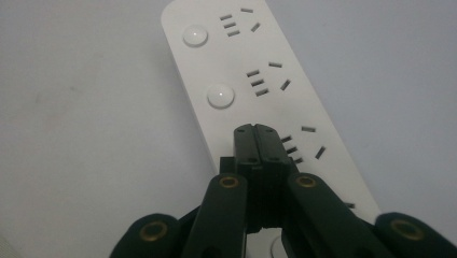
- The button located at <195, 33> less wide than 0.032 m? Return JSON.
- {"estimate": true}
- What distance is the white power strip from the camera at? Report lengths in metres. A rough figure will do. Return JSON.
- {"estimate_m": 0.13}
- How far away from the viewer does the button located at <195, 33> sit? Report lengths in metres. A rough figure will do. Return JSON.
- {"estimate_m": 0.14}
- Estimate the real-world distance between the button located at <195, 33> and the white power strip located at <248, 86>. Report lengths in metres. A rough figure will do. Return JSON.
- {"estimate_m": 0.05}
